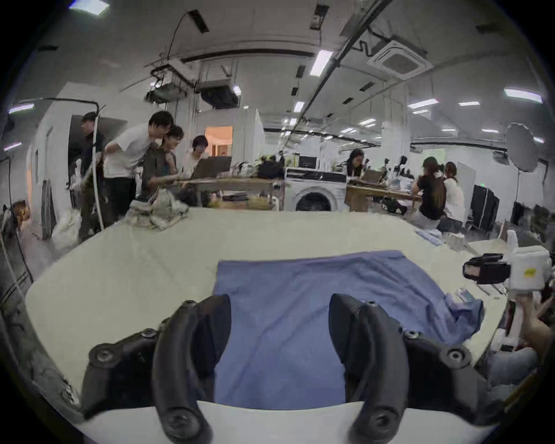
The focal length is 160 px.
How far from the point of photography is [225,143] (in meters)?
5.574

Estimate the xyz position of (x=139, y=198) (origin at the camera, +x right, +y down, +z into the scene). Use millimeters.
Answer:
(-1438, -251, 1305)

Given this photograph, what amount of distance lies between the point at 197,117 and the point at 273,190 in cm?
585.7

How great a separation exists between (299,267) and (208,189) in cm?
134.7

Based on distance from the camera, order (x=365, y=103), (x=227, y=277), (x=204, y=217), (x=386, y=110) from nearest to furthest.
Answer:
1. (x=227, y=277)
2. (x=204, y=217)
3. (x=386, y=110)
4. (x=365, y=103)

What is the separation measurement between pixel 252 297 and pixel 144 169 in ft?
5.485

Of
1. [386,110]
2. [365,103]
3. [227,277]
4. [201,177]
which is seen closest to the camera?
[227,277]

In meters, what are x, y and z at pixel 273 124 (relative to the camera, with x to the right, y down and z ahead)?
(-0.182, -4.570, 6.828)

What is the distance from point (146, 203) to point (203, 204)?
100.5cm

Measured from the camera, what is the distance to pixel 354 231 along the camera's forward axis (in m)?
0.788

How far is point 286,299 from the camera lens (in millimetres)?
345

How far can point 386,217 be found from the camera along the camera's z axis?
109.8 centimetres

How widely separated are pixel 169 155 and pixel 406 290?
2.112 metres

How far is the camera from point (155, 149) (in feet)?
4.128

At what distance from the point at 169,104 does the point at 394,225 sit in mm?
7139

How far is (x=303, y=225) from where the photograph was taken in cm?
84.7

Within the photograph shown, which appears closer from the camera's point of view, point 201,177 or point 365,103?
point 201,177

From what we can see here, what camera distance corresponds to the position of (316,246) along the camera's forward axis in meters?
0.621

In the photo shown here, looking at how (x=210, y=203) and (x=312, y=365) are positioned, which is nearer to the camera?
(x=312, y=365)

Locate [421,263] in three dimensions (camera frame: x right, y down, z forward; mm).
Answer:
(568, 161, 479)

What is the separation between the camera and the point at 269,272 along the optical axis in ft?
1.414

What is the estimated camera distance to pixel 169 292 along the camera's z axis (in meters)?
0.318

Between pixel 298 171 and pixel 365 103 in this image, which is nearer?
pixel 298 171
